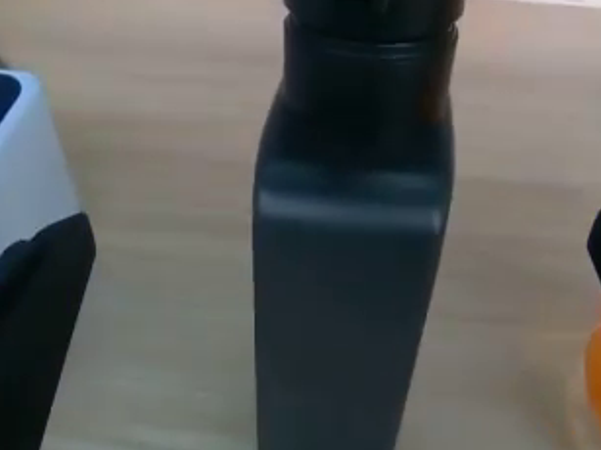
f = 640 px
Prompt: How far away from the viewer does the black bottle @ [357, 241] sit, in inches? Answer in a sentence. If it isn't there, say "skip".
Response: I'd estimate 4.2 inches.

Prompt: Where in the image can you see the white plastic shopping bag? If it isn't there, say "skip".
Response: skip

